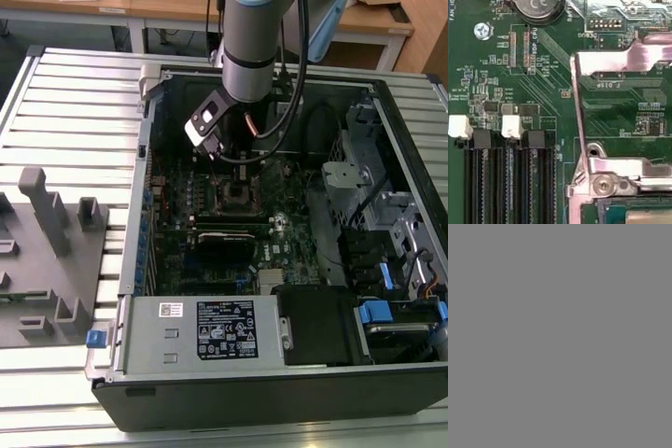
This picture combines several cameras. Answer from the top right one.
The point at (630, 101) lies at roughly 16.5 cm from the camera.
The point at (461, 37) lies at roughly 17.8 cm from the camera.
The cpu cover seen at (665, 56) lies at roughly 11.2 cm from the camera.
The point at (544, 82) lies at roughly 17.1 cm from the camera.
